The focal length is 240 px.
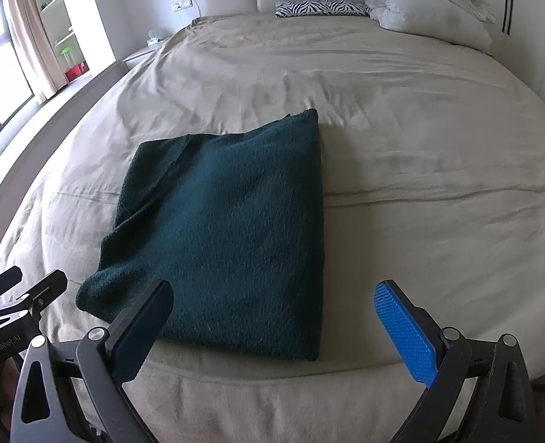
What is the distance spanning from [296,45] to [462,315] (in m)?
0.98

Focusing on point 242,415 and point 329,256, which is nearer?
point 242,415

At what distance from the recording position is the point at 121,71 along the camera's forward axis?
64.65 inches

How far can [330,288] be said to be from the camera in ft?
0.86

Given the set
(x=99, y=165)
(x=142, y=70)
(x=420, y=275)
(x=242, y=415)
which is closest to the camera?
(x=242, y=415)

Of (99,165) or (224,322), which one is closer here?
(224,322)

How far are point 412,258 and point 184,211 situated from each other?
0.960 feet

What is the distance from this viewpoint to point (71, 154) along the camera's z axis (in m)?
0.52

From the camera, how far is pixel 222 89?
0.58 m

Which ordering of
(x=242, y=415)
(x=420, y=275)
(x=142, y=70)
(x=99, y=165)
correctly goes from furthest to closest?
(x=142, y=70) > (x=99, y=165) > (x=420, y=275) > (x=242, y=415)

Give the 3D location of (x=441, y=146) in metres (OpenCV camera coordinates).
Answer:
(0.339, -0.147, 0.391)

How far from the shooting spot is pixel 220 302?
0.721 ft

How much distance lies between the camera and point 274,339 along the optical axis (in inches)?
7.77

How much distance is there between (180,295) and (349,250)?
0.656 ft

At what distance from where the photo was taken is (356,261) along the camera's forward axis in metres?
0.28

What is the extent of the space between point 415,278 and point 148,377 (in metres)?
0.35

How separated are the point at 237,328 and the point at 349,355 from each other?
12.0cm

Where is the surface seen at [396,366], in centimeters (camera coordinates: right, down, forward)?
(13.1, 15.6, 20.3)

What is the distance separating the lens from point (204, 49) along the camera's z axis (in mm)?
860

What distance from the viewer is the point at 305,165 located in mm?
303

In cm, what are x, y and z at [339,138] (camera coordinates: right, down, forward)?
(11.7, -14.6, 40.4)

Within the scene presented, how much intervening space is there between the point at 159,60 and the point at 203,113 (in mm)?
709
